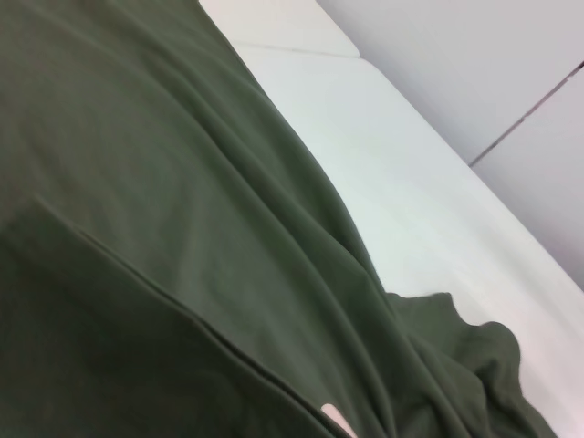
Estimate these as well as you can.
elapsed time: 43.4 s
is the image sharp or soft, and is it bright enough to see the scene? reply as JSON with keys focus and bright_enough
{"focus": "soft", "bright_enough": true}
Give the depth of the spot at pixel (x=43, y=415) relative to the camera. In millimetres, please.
201
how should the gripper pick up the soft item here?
Pinch a raised fold or edge gently and lift slowly so it doesn't slip or bunch up.
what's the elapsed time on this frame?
43.4 s
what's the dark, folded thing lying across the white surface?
It's a piece of dark green fabric, possibly a garment.
